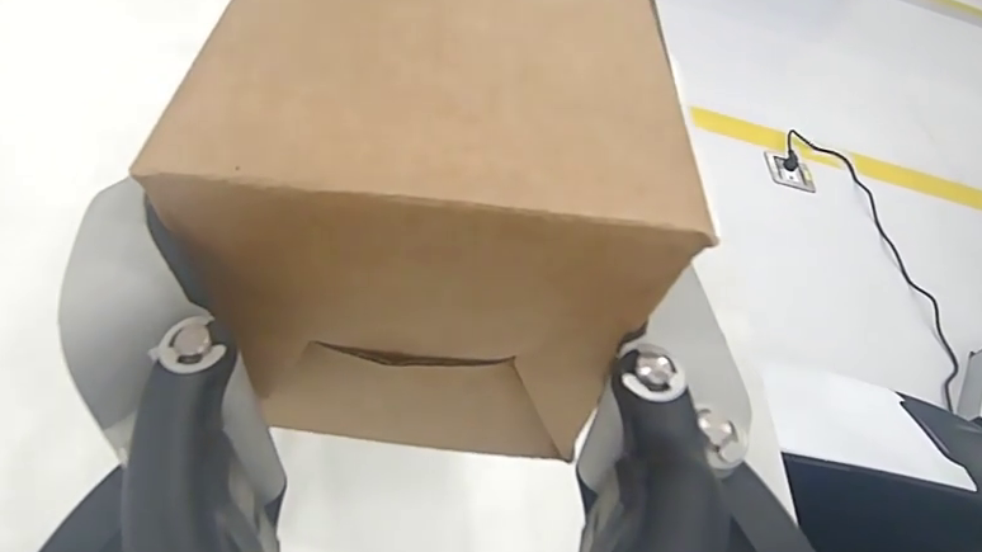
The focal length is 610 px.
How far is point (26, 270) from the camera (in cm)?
30.8
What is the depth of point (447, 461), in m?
0.30
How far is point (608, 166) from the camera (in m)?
0.09
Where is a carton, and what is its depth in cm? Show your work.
Position in the image: (424, 149)
Edges: (138, 154), (714, 230)
Size in pixels = √((714 − 138)² + (230 − 154)²) = 581 px
Physical size ≈ 8.1 cm
Distance = focal length × physical size ÷ size in pixels = 610 × 8.1 ÷ 581 = 8.5 cm
